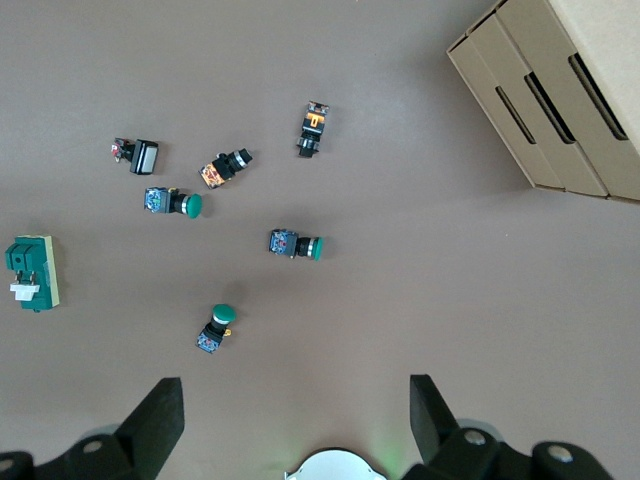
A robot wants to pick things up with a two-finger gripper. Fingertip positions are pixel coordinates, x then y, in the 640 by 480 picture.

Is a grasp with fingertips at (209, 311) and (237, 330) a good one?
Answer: Yes

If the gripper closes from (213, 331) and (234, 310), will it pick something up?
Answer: No

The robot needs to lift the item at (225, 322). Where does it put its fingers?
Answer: [[204, 317], [237, 334]]

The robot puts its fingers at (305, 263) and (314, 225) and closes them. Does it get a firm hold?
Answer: Yes

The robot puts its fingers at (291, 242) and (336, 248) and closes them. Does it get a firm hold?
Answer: No

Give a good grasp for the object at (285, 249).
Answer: [[293, 259], [300, 225]]

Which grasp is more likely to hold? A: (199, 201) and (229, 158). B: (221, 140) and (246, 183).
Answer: B

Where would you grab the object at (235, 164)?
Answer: [[216, 150], [240, 180]]

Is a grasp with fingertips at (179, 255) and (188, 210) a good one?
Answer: No

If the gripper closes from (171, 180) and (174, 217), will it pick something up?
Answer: Yes

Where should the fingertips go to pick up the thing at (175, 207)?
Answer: [[174, 217], [178, 182]]

